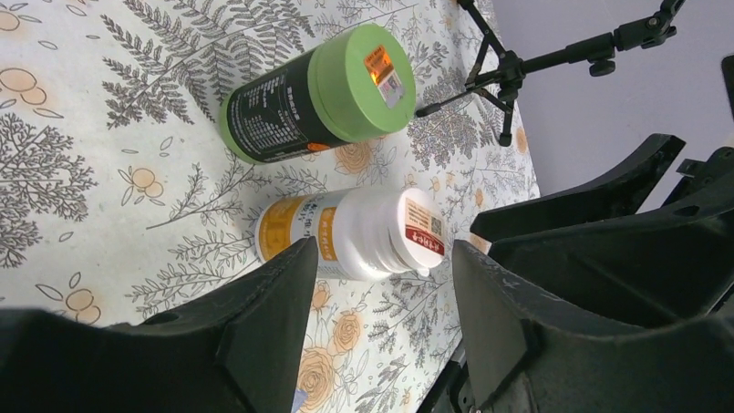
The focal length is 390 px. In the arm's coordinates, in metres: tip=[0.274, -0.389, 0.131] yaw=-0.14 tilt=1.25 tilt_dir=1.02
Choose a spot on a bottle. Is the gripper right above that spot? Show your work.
Bottle: at (377, 226)
Going straight down, the gripper lands at: (224, 255)
Error right in the picture ≈ 0.020 m
Error up in the picture ≈ 0.011 m
Picture right, in the arm's axes = (cos(yaw), sin(yaw)) = (cos(-0.14), sin(-0.14)) = (0.990, -0.140)
Picture up, in the arm's axes = (-sin(yaw), cos(yaw)) = (0.140, 0.990)
Move = error right * picture right + error up * picture up = 0.020 * (0.990, -0.140) + 0.011 * (0.140, 0.990) = (0.021, 0.008) m
New position = tip + move = (0.274, -0.389) + (0.021, 0.008) = (0.295, -0.381) m
Distance to move = sqrt(0.021^2 + 0.008^2) = 0.022 m
Lined up (within 0.02 m)? 0.022 >= 0.02, so no
